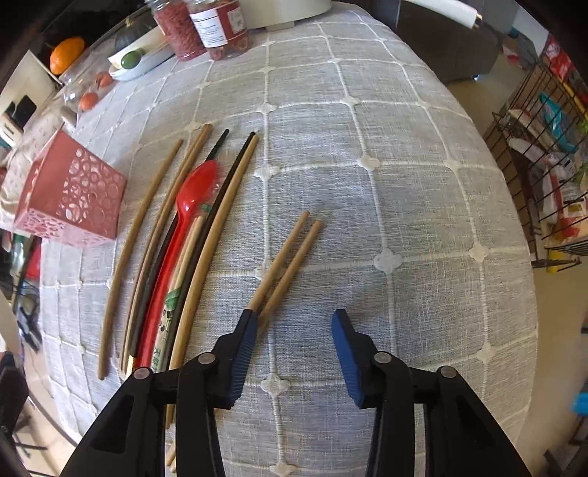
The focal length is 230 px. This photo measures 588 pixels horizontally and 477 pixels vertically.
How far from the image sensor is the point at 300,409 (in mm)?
116

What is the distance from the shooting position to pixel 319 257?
0.441 ft

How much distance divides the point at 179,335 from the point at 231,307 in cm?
4.3

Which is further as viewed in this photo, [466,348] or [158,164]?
[158,164]

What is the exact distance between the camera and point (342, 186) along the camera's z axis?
0.141 m

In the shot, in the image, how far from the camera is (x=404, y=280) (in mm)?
125

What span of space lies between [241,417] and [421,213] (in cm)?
18.0

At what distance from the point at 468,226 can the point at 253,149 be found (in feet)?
0.546

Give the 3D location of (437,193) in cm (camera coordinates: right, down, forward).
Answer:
(9.9, -4.5, 13.1)

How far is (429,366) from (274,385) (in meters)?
0.097

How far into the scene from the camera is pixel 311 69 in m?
0.168

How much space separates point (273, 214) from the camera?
143mm

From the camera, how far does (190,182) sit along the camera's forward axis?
0.470ft

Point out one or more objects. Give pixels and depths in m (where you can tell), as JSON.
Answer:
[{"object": "red spoon", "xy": [191, 198], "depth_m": 0.141}, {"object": "holder", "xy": [70, 195]}]

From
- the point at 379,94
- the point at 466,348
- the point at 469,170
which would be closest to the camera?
the point at 466,348

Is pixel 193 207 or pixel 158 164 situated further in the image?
pixel 158 164

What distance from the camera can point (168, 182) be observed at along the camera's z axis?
16.1cm

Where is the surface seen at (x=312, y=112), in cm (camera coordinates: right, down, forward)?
(1.3, -11.9, 15.7)
